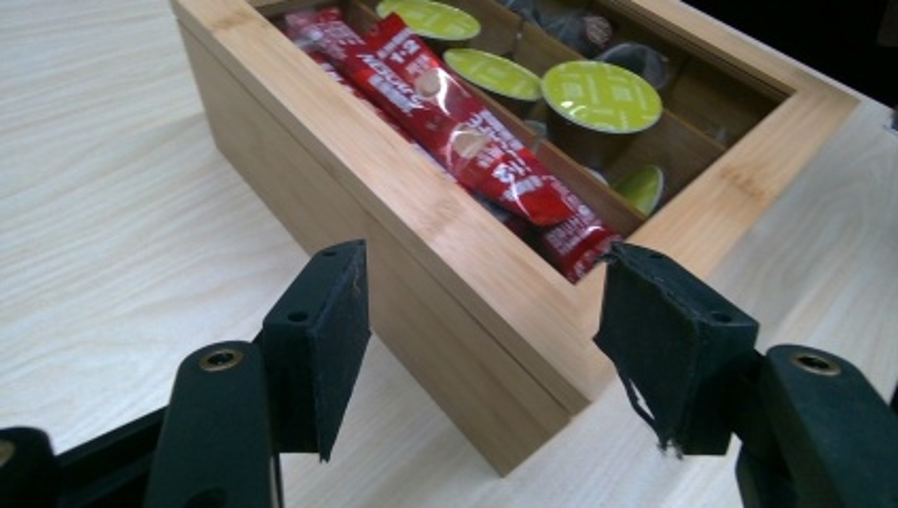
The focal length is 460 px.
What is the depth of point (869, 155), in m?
0.353
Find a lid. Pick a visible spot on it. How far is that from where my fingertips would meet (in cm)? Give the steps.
Where the fingertips would meet: at (488, 284), depth ≈ 11.4 cm
Lid: at (596, 94), depth ≈ 20.1 cm
Forward = object depth − fingertip depth = 20.1 − 11.4 = 8.7 cm
Right of the fingertips ≈ 5.5 cm
Down from the fingertips ≈ -7.8 cm
Total distance = √(forward² + right² + down²) = √(8.7² + 5.5² + (-7.8)²) = 12.9 cm
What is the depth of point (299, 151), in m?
0.169
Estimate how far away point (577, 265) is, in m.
0.176
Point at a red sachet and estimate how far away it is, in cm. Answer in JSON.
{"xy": [515, 183], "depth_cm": 16.8}
